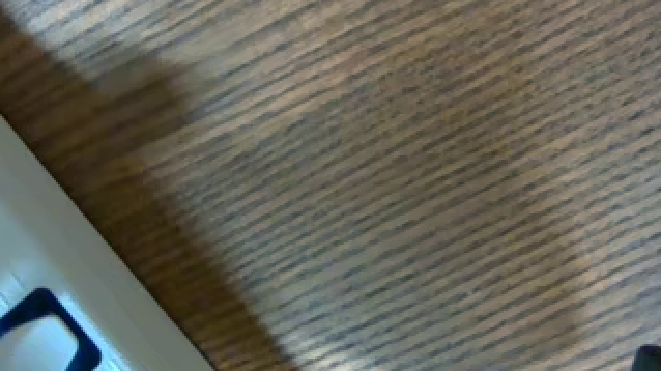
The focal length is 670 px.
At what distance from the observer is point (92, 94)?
11.7cm

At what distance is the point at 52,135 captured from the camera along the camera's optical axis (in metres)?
0.12

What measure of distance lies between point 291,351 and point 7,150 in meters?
0.06

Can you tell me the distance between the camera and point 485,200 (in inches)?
4.34

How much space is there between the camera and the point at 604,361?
114mm

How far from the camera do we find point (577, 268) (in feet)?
0.36

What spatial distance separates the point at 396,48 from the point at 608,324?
56 mm

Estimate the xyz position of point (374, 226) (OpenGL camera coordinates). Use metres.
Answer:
(0.007, -0.007, -0.115)

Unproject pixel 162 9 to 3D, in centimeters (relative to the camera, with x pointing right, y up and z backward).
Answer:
(-2.8, 3.0, -11.0)

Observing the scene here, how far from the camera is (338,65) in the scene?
10.8 centimetres

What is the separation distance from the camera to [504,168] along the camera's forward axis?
109 mm

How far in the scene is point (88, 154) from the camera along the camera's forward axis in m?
0.12

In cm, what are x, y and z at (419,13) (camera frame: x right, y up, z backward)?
(1.4, 2.7, -10.4)

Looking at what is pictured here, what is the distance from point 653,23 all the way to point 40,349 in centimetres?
10.7

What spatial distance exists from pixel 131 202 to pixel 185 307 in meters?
0.02

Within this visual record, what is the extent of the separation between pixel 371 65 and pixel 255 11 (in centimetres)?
2.1

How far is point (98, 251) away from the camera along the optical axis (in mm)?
120
